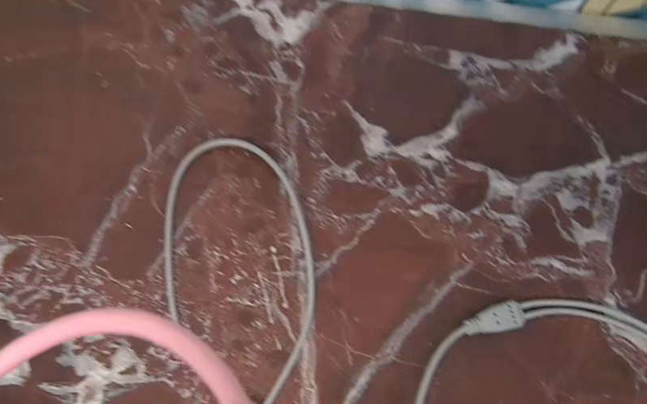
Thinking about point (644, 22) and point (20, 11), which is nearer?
point (20, 11)

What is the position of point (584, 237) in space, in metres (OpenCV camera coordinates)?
(0.158, 0.023, 0.355)

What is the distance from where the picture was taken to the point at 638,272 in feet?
1.149

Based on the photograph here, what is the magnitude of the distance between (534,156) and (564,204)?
0.111ft

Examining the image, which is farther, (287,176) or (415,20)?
(415,20)

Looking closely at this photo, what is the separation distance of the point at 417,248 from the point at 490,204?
0.178 ft

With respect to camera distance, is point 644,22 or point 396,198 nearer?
point 396,198

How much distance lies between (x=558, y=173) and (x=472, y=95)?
7.2cm

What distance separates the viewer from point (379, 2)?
40.8 cm

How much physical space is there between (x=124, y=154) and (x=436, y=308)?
0.711ft

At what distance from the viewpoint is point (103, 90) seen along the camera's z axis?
1.188ft

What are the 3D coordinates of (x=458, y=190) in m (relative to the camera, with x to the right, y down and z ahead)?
(0.083, -0.004, 0.359)

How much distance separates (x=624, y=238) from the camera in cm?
35.7

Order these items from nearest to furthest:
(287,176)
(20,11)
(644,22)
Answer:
1. (287,176)
2. (20,11)
3. (644,22)

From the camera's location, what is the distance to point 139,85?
366 mm

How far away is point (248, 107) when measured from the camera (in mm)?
367

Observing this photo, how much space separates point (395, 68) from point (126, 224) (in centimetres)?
20.3

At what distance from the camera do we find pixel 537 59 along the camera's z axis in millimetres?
398

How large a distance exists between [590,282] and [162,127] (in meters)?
0.282

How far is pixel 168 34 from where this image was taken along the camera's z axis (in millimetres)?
381

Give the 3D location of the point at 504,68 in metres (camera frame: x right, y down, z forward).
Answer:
(0.117, -0.080, 0.394)

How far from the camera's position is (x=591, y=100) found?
1.282 feet

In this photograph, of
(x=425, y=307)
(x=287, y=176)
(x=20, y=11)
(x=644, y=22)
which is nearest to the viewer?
(x=425, y=307)
